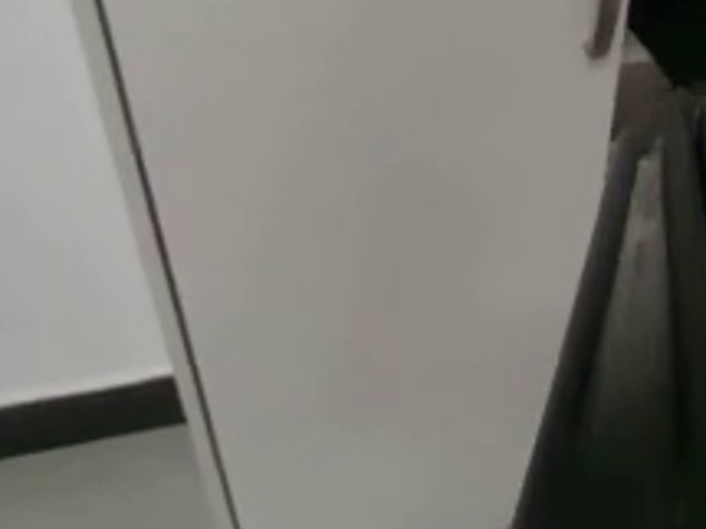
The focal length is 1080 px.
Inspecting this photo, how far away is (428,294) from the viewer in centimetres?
69.4

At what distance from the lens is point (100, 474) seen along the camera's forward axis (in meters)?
1.188

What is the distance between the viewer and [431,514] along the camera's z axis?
89.8 cm

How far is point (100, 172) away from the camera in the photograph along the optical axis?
96.2 cm

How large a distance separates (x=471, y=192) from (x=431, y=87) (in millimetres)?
87

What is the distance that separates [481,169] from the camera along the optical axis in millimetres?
622

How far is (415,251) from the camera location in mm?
659

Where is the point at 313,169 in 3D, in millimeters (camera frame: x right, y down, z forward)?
(-19, -52, 596)

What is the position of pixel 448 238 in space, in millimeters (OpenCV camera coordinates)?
(58, -16, 659)

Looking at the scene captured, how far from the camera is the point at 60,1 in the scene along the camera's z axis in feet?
2.744

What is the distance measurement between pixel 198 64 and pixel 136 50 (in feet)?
0.092

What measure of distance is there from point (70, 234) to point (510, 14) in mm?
578

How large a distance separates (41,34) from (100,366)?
393 mm

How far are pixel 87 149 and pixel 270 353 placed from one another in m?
0.330

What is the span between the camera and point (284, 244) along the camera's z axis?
0.633 meters

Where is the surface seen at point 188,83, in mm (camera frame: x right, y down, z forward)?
(-75, -87, 538)

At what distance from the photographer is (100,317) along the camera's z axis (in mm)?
1099

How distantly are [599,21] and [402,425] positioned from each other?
35.7 centimetres
